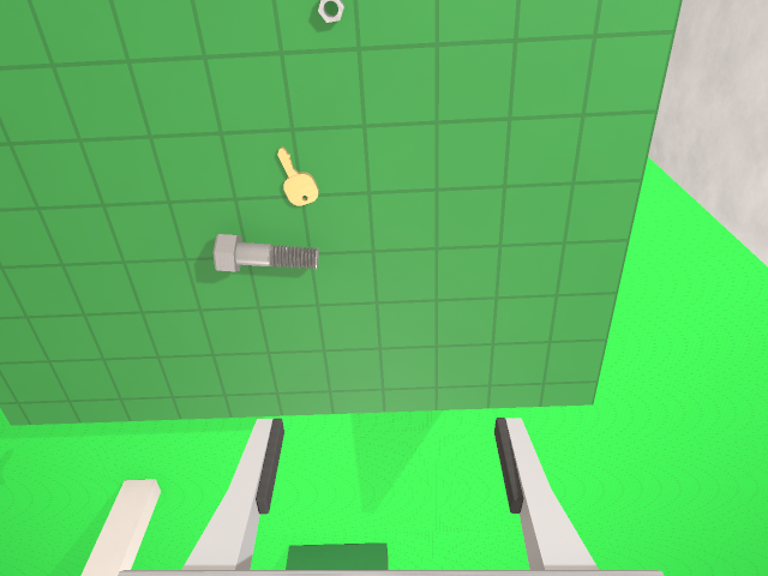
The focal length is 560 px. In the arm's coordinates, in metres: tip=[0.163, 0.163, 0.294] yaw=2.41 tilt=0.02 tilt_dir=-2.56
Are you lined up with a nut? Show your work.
Nut: at (329, 17)
Where the gripper would land: (386, 120)
Error right in the image ≈ -0.032 m
Error up in the image ≈ 0.059 m
Image right, in the arm's axes = (cos(yaw), sin(yaw)) = (cos(2.41), sin(2.41)) = (-0.744, 0.668)
Image up, in the arm's axes = (-sin(yaw), cos(yaw)) = (-0.668, -0.744)
Move = error right × image right + error up × image up = -0.032 × (-0.744, 0.668) + 0.059 × (-0.668, -0.744) = (-0.016, -0.065) m
Goal = tip + move = (0.163, 0.163) + (-0.016, -0.065) = (0.147, 0.098) m
Length of the move = √((-0.016)² + (-0.065)²) = 0.067 m
Lined up (within 0.02 m)? 0.067 ≥ 0.02, so no
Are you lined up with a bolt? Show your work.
Bolt: at (259, 255)
Where the gripper would land: (386, 120)
Error right in the image ≈ -0.087 m
Error up in the image ≈ -0.086 m
Image right, in the arm's axes = (cos(yaw), sin(yaw)) = (cos(2.41), sin(2.41)) = (-0.744, 0.668)
Image up, in the arm's axes = (-sin(yaw), cos(yaw)) = (-0.668, -0.744)
Move = error right × image right + error up × image up = -0.087 × (-0.744, 0.668) + (-0.086) × (-0.668, -0.744) = (0.122, 0.006) m
Goal = tip + move = (0.163, 0.163) + (0.122, 0.006) = (0.285, 0.169) m
Length of the move = √(0.122² + 0.006²) = 0.122 m
Lined up (within 0.02 m)? 0.122 ≥ 0.02, so no
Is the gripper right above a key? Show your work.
Key: at (298, 181)
Where the gripper would land: (386, 120)
Error right in the image ≈ -0.058 m
Error up in the image ≈ -0.039 m
Image right, in the arm's axes = (cos(yaw), sin(yaw)) = (cos(2.41), sin(2.41)) = (-0.744, 0.668)
Image up, in the arm's axes = (-sin(yaw), cos(yaw)) = (-0.668, -0.744)
Move = error right × image right + error up × image up = -0.058 × (-0.744, 0.668) + (-0.039) × (-0.668, -0.744) = (0.069, -0.010) m
Goal = tip + move = (0.163, 0.163) + (0.069, -0.010) = (0.232, 0.153) m
Length of the move = √(0.069² + (-0.010)²) = 0.070 m
Lined up (within 0.02 m)? 0.070 ≥ 0.02, so no
